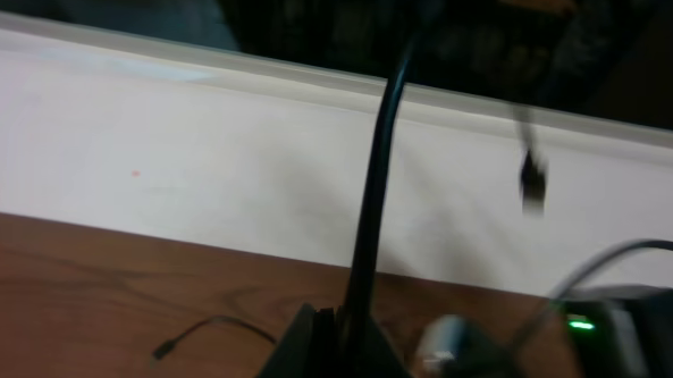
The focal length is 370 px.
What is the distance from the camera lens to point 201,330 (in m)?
0.597

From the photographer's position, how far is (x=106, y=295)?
2.010ft

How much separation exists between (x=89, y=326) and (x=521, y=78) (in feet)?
2.455

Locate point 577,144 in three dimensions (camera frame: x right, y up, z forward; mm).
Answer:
(320, 59, 489)

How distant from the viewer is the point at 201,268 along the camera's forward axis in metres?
0.677

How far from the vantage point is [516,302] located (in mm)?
726

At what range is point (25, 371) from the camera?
519mm

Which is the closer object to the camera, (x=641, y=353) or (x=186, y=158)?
(x=641, y=353)

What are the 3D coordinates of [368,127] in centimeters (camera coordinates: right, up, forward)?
(4.2, 8.2, 49.4)

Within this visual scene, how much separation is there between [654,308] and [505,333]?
1.713 feet

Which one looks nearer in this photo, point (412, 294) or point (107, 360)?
point (107, 360)

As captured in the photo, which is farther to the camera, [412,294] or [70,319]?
[412,294]

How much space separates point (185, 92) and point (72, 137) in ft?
0.720

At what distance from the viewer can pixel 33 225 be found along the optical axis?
68.5cm

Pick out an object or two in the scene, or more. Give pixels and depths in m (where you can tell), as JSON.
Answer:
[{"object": "white wall", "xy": [195, 158], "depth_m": 0.558}, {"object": "black cable", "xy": [368, 203]}, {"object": "plug", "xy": [532, 183]}]

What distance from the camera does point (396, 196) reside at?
578 millimetres

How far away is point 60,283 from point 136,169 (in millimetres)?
246

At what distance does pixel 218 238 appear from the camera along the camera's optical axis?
2.275 feet
